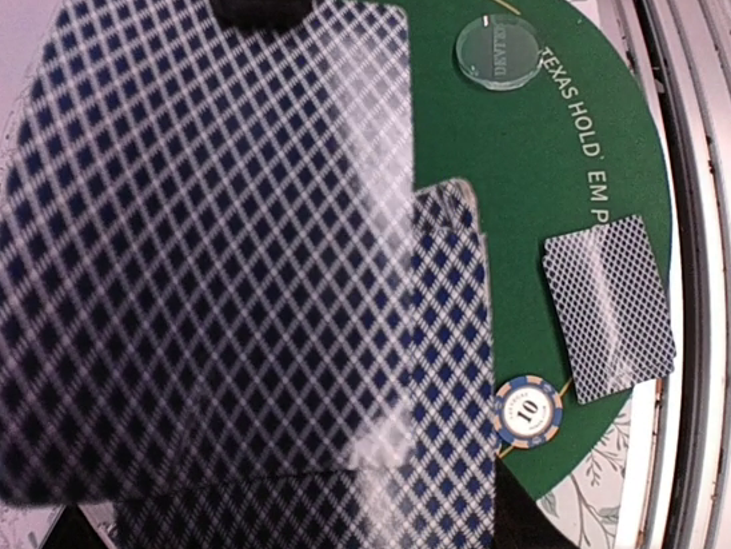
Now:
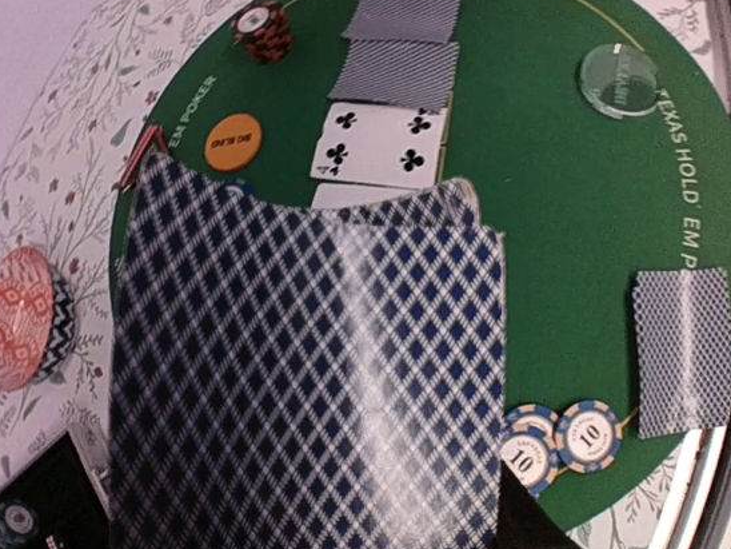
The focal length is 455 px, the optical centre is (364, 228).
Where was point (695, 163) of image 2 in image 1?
[591, 114]
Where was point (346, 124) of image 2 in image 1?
hidden
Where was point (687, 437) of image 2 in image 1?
[636, 391]
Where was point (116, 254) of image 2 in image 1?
hidden
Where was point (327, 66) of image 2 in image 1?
hidden
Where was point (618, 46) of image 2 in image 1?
[487, 17]
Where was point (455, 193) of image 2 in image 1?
moved
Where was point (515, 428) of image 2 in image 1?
hidden
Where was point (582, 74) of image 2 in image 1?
[458, 54]
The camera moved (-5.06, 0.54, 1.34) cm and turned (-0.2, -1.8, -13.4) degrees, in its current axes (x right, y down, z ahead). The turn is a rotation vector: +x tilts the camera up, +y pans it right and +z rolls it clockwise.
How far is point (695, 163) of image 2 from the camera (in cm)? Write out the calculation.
Same point in image 1: (591, 114)
Lens distortion: too large to triangulate
Depth by eye ≈ 24.0 cm
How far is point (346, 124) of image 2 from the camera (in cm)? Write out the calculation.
Same point in image 1: hidden, so can't triangulate
Depth by eye ≈ 31.1 cm
